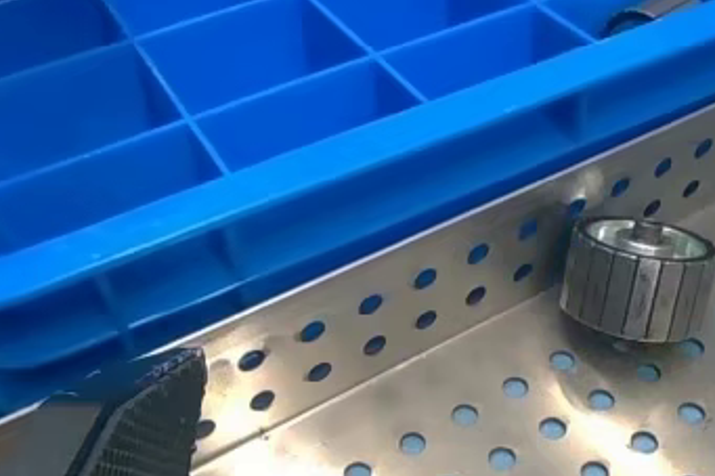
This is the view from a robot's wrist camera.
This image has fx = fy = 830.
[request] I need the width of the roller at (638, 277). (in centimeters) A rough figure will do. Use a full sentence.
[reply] The estimated width of the roller at (638, 277) is 4 centimeters.
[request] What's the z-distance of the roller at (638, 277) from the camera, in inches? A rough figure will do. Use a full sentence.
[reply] The roller at (638, 277) appears at a camera distance of 8 inches.
